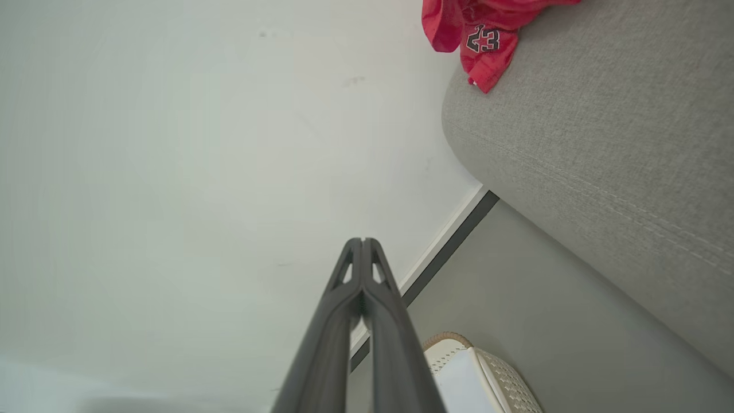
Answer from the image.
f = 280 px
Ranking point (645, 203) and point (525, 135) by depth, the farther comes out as point (525, 135).
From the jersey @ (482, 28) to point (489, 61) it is 30 millimeters.
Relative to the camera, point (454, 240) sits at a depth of 703 millimeters.
